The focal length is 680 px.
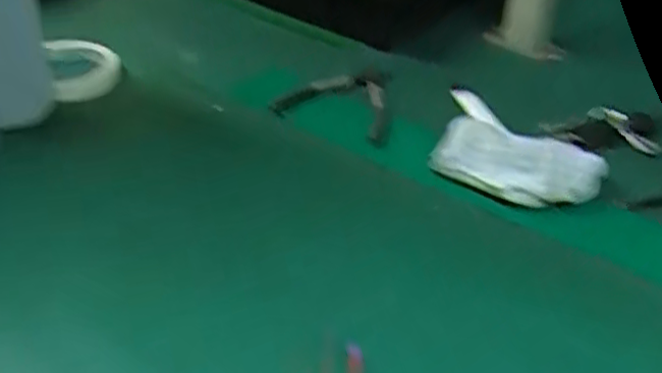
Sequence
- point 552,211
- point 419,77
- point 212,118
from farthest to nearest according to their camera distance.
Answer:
point 419,77 → point 212,118 → point 552,211

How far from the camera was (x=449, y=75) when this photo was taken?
70.3cm

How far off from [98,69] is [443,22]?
0.353m

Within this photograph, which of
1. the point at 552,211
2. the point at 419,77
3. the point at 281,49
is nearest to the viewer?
the point at 552,211

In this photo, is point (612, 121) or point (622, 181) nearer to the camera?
point (622, 181)

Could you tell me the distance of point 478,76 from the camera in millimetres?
730

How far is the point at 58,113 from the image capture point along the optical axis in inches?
25.46

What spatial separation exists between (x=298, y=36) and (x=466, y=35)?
11.89 inches

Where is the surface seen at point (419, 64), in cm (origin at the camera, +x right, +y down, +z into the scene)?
(8.9, -12.2, 68.6)

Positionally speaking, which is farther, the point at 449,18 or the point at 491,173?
the point at 449,18

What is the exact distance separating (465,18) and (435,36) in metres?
0.046

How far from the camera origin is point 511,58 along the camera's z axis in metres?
0.750

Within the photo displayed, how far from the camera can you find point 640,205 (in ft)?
1.820

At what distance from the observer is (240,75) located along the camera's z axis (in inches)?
33.94

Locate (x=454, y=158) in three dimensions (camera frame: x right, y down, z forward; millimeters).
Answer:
(104, -24, 575)

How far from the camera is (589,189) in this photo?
0.555m

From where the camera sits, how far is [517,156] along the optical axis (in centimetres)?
57.4

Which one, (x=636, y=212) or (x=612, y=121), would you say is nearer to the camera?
(x=636, y=212)

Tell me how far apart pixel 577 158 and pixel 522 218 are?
91mm

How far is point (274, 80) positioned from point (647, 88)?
454 mm

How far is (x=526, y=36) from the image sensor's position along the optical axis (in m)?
0.755

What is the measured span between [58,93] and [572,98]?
0.547 metres

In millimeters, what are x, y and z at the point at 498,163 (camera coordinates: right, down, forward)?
(140, -19, 572)
